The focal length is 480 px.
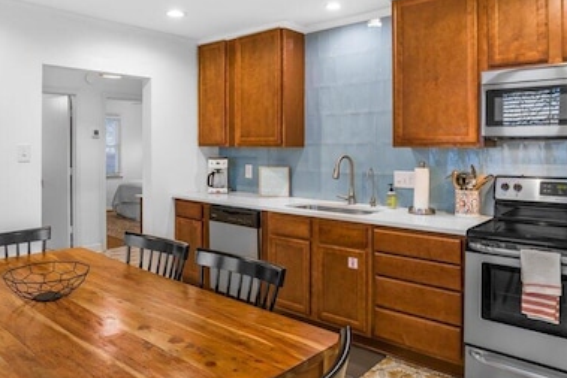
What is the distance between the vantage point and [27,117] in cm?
336

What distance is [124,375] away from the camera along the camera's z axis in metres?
1.27

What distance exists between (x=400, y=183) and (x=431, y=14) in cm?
124

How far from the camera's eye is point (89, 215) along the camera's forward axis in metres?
5.50

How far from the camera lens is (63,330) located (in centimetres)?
154

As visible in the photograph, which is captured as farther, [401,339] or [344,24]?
[344,24]

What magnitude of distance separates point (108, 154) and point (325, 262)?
6.29m

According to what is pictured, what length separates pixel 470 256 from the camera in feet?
8.87

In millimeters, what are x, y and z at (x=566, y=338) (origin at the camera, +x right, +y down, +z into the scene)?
(1344, 705, 2462)

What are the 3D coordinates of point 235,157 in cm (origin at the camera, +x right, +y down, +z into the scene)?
(-50, -33, 483)

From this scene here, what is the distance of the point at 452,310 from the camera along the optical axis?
287cm

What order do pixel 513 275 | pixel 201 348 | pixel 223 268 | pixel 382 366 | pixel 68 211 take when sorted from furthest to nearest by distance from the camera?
1. pixel 68 211
2. pixel 382 366
3. pixel 513 275
4. pixel 223 268
5. pixel 201 348

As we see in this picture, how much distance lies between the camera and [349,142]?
13.0ft

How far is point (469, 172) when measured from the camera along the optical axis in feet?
10.9

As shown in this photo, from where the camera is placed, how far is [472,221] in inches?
120

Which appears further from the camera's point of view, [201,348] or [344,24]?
[344,24]

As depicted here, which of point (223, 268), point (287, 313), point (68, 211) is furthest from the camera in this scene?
point (68, 211)

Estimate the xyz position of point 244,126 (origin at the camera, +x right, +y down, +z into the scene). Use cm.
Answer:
(-36, -58, 428)

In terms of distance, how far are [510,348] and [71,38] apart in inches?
143

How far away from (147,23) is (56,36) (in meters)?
0.78

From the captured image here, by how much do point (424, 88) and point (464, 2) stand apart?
0.58 meters

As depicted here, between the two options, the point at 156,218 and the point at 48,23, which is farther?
the point at 156,218

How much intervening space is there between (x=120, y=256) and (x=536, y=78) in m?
4.65
